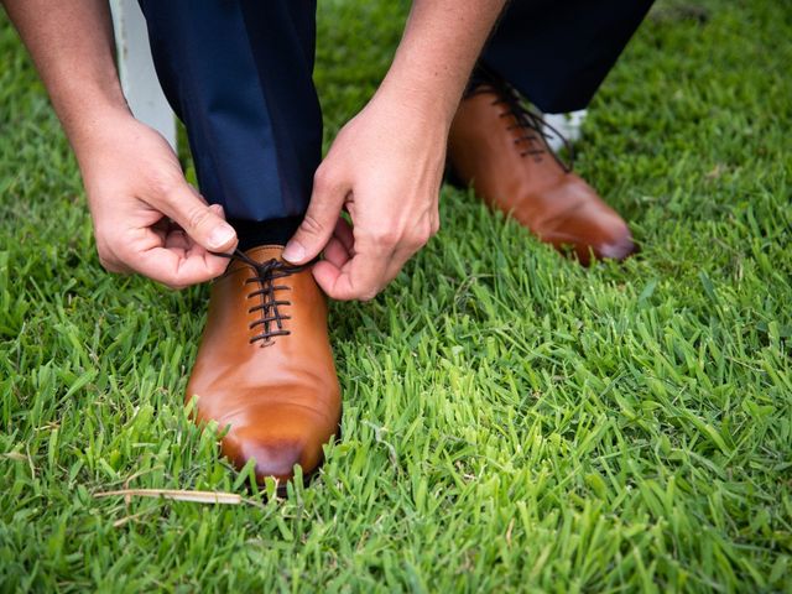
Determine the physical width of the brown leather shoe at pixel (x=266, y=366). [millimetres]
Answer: About 96 mm.
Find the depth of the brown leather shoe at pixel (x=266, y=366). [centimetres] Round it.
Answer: About 85 cm.
